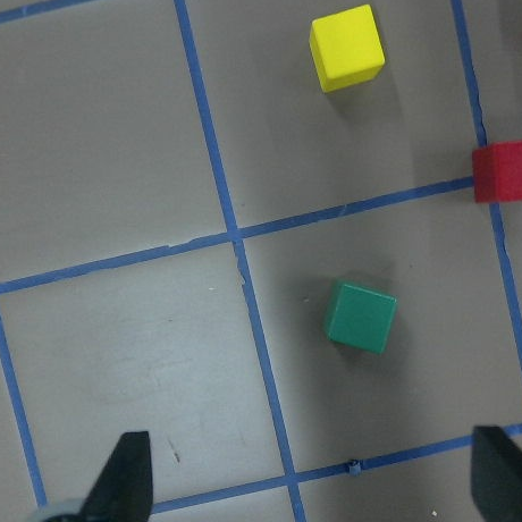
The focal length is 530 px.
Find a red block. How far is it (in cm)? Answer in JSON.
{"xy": [511, 170], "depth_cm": 43.3}
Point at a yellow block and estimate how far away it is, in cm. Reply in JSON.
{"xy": [347, 51], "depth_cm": 42.9}
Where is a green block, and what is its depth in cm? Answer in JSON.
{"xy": [360, 314], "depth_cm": 44.0}
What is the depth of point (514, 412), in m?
0.497
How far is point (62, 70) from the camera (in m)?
0.479
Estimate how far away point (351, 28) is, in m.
0.428
